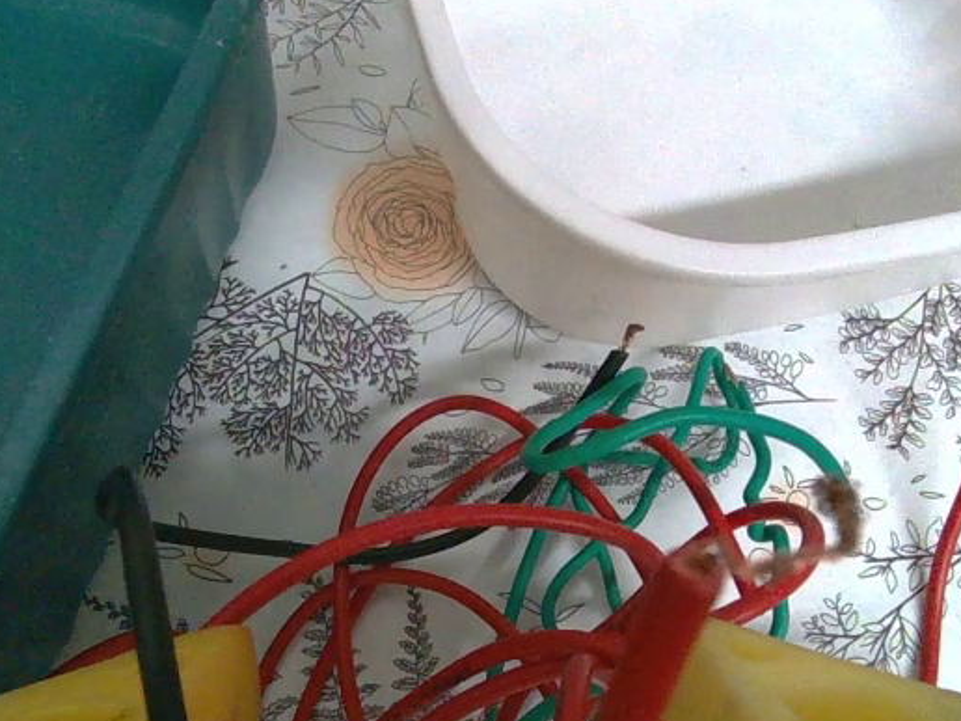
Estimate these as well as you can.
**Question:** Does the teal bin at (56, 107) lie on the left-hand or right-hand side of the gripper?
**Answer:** left

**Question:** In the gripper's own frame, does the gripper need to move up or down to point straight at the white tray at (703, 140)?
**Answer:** up

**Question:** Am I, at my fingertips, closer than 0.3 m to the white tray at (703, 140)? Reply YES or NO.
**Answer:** YES

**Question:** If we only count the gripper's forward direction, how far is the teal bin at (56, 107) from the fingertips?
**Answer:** 12.6 cm

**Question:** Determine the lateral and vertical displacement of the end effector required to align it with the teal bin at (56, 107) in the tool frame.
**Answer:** 10.0 cm left; 5.7 cm up

